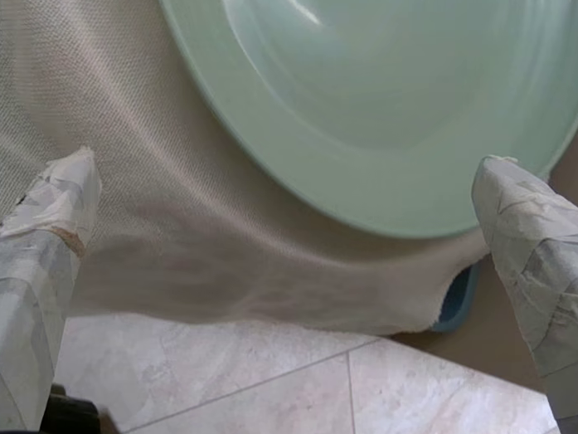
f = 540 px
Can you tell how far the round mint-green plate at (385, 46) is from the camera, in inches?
Approx. 7.6 inches
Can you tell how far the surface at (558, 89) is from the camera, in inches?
Approx. 9.1 inches
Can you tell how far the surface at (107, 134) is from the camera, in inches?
Approx. 5.7 inches
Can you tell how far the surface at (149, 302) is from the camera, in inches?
Approx. 7.7 inches
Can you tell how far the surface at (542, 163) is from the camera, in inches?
Approx. 8.7 inches
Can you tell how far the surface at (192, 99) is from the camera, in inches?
Approx. 6.0 inches
